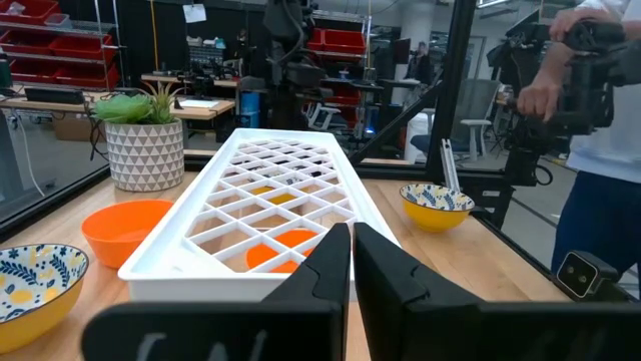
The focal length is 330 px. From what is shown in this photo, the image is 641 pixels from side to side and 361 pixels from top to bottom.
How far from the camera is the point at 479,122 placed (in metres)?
2.834

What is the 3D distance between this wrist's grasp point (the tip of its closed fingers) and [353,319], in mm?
265

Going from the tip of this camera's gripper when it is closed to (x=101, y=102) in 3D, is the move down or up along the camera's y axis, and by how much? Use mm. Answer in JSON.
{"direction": "up", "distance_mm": 164}

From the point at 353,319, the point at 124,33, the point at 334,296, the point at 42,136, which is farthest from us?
the point at 124,33

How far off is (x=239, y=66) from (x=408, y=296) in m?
5.035

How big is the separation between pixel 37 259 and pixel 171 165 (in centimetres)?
32.6

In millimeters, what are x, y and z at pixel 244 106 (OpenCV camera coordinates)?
(-1094, -1073, 4513)

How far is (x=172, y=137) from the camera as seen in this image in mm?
619

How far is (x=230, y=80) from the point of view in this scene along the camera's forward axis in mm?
4373

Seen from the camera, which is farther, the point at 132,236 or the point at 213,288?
the point at 132,236

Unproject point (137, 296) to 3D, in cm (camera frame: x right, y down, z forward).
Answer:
(-8.6, 5.2, 14.9)

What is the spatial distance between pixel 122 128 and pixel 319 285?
2.062ft

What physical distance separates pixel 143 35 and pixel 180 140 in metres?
5.023

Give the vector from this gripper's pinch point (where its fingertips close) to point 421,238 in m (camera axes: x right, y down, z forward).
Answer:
(0.148, 0.068, 0.413)

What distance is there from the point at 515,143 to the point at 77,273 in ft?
2.977

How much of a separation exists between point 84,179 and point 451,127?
2.575 ft

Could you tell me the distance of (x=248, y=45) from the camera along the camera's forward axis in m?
4.655

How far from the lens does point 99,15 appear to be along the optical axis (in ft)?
14.655

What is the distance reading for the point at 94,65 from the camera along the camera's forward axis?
4.420m

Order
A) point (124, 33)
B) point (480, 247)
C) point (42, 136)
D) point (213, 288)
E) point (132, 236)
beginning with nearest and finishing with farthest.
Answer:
1. point (213, 288)
2. point (132, 236)
3. point (480, 247)
4. point (42, 136)
5. point (124, 33)

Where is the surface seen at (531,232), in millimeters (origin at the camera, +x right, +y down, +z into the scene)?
(1605, 372, 2482)

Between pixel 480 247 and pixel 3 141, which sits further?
pixel 3 141

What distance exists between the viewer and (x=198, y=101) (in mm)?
2312

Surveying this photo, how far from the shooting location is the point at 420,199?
1.888ft

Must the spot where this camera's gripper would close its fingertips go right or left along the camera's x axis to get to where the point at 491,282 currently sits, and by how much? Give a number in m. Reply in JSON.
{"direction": "right", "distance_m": 0.209}

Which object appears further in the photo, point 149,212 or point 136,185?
point 136,185

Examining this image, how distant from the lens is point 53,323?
0.286 metres
